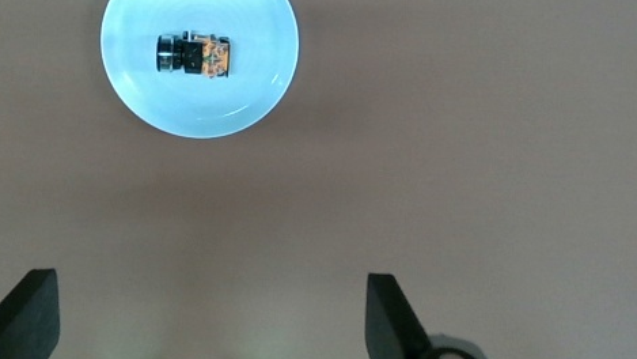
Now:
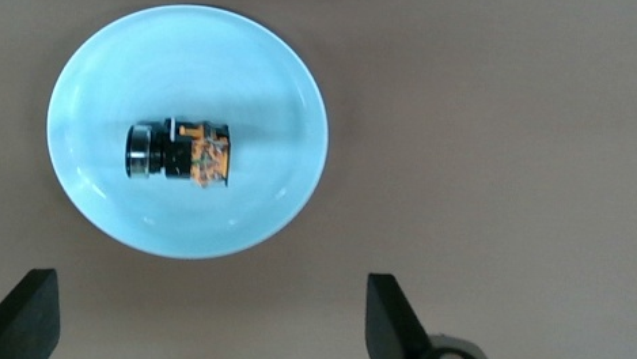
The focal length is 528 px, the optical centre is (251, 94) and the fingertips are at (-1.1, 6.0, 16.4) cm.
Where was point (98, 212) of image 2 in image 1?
[135, 102]
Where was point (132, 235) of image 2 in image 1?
[159, 120]
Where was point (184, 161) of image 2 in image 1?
[197, 57]
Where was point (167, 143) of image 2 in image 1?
[185, 45]
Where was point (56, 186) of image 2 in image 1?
[106, 83]
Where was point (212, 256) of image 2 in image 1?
[218, 136]
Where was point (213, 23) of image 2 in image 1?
out of view
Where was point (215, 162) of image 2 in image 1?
[219, 59]
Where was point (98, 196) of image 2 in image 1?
[135, 89]
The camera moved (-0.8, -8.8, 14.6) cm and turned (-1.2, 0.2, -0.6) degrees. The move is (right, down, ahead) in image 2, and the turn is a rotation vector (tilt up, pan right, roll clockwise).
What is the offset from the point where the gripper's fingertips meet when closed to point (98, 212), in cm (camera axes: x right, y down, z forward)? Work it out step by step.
Match in image 1: (135, 102)
Lens distortion: small
With the camera's turn undone = (135, 102) rotated by (1.2, -0.2, 0.6) degrees = (133, 90)
Disparity in y = 90 - 212 = -122 px
Pixels from centre = 90 - 94 = -4 px
Depth = (focal length * move down - pixels from centre * move ahead) / disparity = (528 * (-8.8) - (-4) * 14.6) / (-122) = (-4646.4 - (-58.4)) / (-122) = -4588 / (-122) = 37.6 cm
Right of the camera = (x - centre x) * depth / focal length = (98 - 251) * 37.6 / 528 = -10.9 cm
Down from the camera = (y - centre y) * depth / focal length = (212 - 94) * 37.6 / 528 = 8.4 cm
Offset = (right, down, depth) - fingertips = (-10.9, 8.4, 37.6) - (-1.1, 6.0, 16.4) = (-9.8, 2.4, 21.2) cm
Would closing now pinch that exact spot? no
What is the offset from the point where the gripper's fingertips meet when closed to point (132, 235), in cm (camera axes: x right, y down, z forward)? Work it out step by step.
Match in image 1: (159, 120)
Lens distortion: small
With the camera's turn undone = (159, 120) rotated by (1.2, -0.2, 0.6) degrees = (157, 108)
Disparity in y = 108 - 235 = -127 px
Pixels from centre = 108 - 94 = 14 px
Depth = (focal length * move down - pixels from centre * move ahead) / disparity = (528 * (-8.8) - 14 * 14.6) / (-127) = (-4646.4 - 204.4) / (-127) = -4850.8 / (-127) = 38.2 cm
Right of the camera = (x - centre x) * depth / focal length = (132 - 251) * 38.2 / 528 = -8.6 cm
Down from the camera = (y - centre y) * depth / focal length = (235 - 94) * 38.2 / 528 = 10.2 cm
Offset = (right, down, depth) - fingertips = (-8.6, 10.2, 38.2) - (-1.1, 6.0, 16.4) = (-7.5, 4.2, 21.8) cm
Would closing now pinch that exact spot? no
